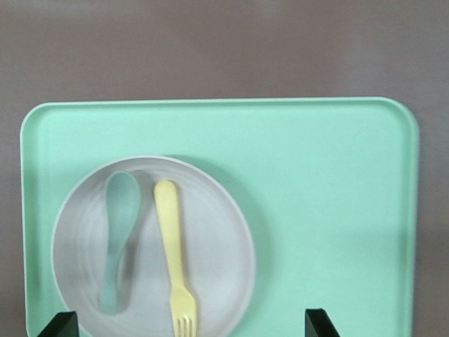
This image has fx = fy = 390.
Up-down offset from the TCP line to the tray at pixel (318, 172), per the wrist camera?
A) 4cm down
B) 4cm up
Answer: B) 4cm up
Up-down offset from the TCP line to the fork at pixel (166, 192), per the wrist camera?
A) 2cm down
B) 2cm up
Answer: B) 2cm up
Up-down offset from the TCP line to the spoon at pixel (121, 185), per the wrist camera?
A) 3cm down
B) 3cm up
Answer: B) 3cm up
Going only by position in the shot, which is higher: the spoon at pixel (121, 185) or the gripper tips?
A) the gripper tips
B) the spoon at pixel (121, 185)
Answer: B) the spoon at pixel (121, 185)
